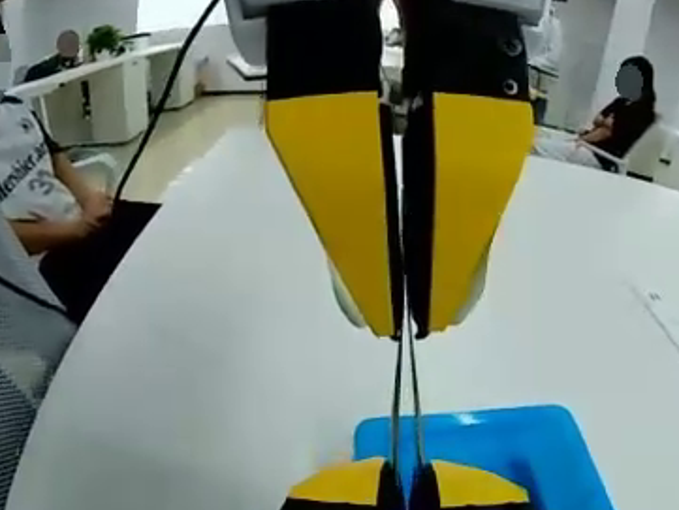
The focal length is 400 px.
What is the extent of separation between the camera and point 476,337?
30.7 centimetres

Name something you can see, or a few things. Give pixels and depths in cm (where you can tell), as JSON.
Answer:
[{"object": "blue container", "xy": [561, 454], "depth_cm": 17.4}, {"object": "thin tweezers", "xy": [405, 398]}]

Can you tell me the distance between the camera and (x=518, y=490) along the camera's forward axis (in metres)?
0.075

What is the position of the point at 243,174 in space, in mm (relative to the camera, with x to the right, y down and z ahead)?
(-141, -117, 560)

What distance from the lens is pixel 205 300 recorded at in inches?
13.00

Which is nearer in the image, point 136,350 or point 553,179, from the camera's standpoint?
point 136,350

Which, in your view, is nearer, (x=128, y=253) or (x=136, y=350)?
(x=136, y=350)

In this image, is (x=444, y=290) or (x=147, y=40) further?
(x=147, y=40)

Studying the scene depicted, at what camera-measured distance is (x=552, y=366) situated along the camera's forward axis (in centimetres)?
28.0

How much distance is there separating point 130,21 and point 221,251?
16.496 feet

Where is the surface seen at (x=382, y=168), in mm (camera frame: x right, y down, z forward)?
(8, -16, 71)

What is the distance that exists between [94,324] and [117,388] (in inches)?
3.13

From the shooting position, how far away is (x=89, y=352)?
0.268 metres

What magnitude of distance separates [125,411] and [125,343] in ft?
0.218

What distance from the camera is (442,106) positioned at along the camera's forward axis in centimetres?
7.0

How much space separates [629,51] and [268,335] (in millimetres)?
4427

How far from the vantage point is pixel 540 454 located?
192 mm

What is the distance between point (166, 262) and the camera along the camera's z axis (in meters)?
0.374
